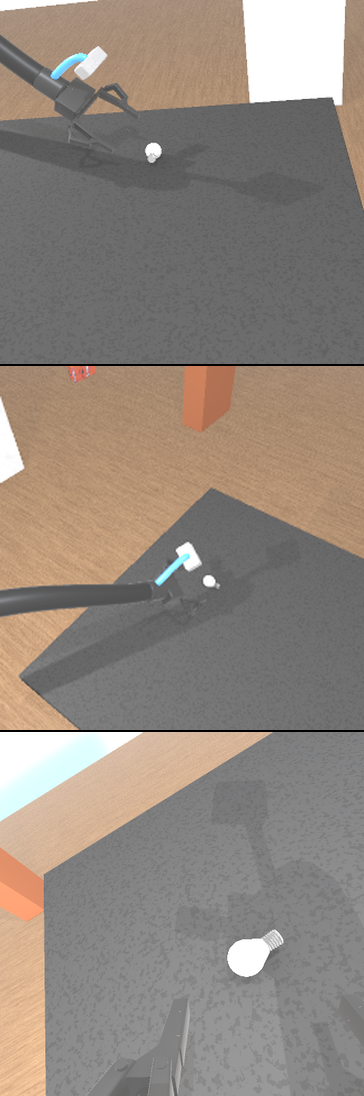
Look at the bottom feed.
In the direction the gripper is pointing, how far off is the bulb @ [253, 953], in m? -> 0.049 m
